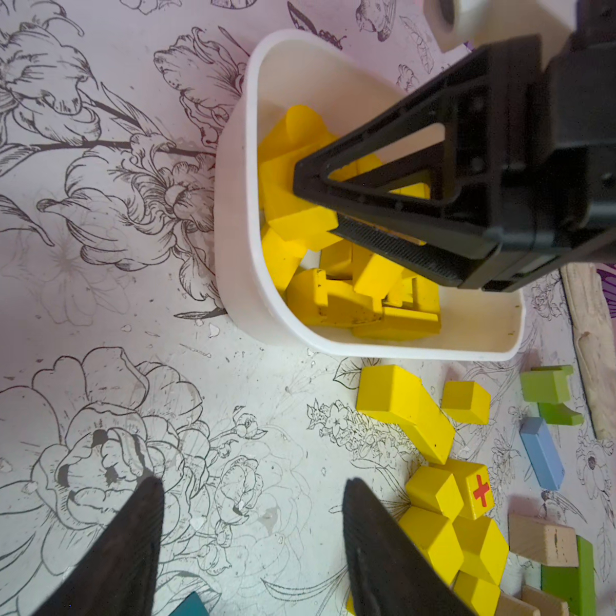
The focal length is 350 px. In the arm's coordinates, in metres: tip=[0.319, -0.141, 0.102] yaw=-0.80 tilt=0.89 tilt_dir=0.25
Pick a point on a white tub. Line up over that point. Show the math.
White tub: at (298, 71)
Where the gripper would land: (158, 456)
Offset right in the image ≈ 0.049 m
Offset up in the image ≈ 0.195 m
Image right, in the arm's axes = (cos(yaw), sin(yaw)) = (cos(-0.80), sin(-0.80)) = (0.697, -0.717)
Image up, in the arm's axes = (-sin(yaw), cos(yaw)) = (0.717, 0.697)
Move = offset right × image right + offset up × image up = 0.049 × (0.697, -0.717) + 0.195 × (0.717, 0.697) = (0.174, 0.101) m
New position = tip + move = (0.319, -0.141) + (0.174, 0.101) = (0.493, -0.040) m
Length of the move = √(0.174² + 0.101²) = 0.201 m
Lined up before the move (within 0.02 m)? 0.201 ≥ 0.02, so no
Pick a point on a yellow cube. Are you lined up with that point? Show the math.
Yellow cube: at (466, 401)
Where the gripper would land: (158, 456)
Offset right in the image ≈ 0.244 m
Offset up in the image ≈ 0.025 m
Image right, in the arm's axes = (cos(yaw), sin(yaw)) = (cos(-0.80), sin(-0.80)) = (0.697, -0.717)
Image up, in the arm's axes = (-sin(yaw), cos(yaw)) = (0.717, 0.697)
Move = offset right × image right + offset up × image up = 0.244 × (0.697, -0.717) + 0.025 × (0.717, 0.697) = (0.188, -0.158) m
New position = tip + move = (0.319, -0.141) + (0.188, -0.158) = (0.507, -0.299) m
Length of the move = √(0.188² + (-0.158)²) = 0.246 m
Lined up (within 0.02 m)? 0.246 ≥ 0.02, so no
